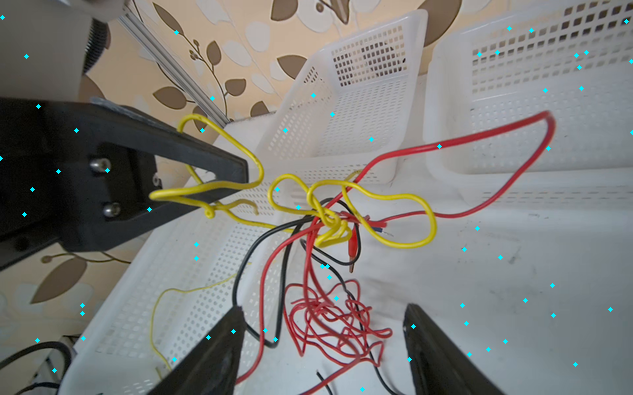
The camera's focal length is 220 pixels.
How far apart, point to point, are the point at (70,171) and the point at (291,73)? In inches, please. 23.8
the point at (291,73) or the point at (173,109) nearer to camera point at (291,73)
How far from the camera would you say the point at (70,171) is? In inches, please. 3.8
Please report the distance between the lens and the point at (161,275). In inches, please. 15.2
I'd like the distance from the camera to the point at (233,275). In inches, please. 15.5
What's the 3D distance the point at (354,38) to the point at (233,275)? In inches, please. 20.3
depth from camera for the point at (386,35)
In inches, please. 18.0
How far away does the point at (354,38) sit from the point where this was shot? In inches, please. 19.1
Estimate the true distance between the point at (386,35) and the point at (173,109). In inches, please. 27.7
